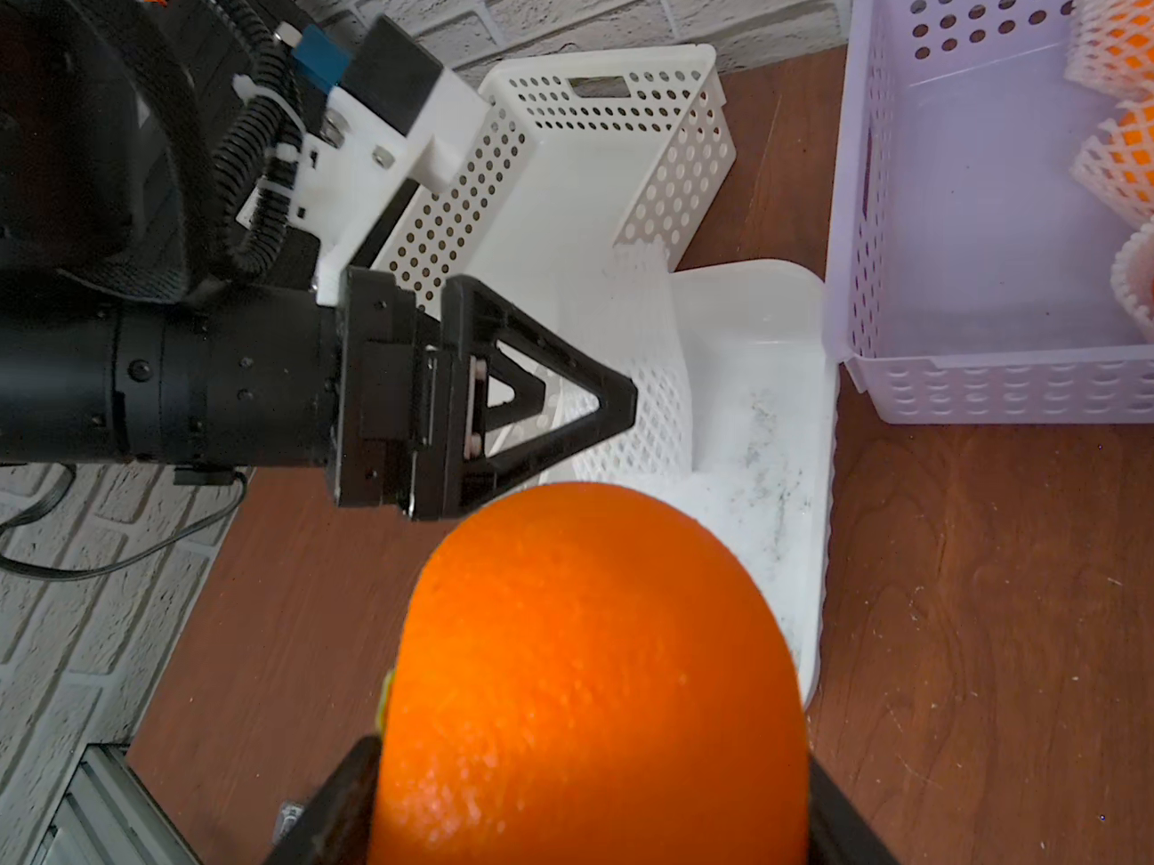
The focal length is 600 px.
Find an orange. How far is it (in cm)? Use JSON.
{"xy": [592, 827], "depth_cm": 6.4}
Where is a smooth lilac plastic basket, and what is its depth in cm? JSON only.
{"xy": [977, 327], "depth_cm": 31.9}
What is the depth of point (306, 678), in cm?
50.4
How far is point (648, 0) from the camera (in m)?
0.494
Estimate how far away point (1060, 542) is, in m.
0.270
